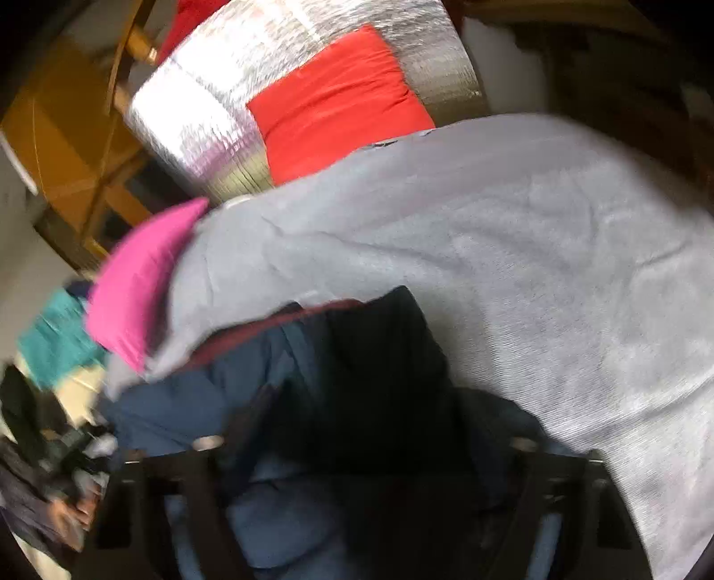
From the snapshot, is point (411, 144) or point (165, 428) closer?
point (165, 428)

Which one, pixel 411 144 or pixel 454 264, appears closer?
pixel 454 264

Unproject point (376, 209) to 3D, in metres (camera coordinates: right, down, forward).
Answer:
(0.018, -0.128, 0.326)

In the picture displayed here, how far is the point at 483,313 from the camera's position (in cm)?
18.4

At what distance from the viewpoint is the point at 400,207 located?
303 mm

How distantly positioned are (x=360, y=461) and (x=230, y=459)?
81 mm

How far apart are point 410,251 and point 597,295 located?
0.170 meters

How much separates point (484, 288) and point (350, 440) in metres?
0.143

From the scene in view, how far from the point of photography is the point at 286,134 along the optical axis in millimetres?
534

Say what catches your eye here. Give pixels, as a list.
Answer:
- teal cloth (58, 339)

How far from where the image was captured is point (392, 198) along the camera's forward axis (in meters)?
0.324

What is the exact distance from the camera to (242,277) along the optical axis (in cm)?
42.6

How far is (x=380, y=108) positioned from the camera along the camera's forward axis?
44.7cm

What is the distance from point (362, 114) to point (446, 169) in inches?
11.58

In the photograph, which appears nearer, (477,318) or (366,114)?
(477,318)

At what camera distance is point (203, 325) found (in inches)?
16.60

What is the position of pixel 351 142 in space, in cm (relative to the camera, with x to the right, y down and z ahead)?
(-2.2, -34.9, 48.5)

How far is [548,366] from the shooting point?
14.0cm
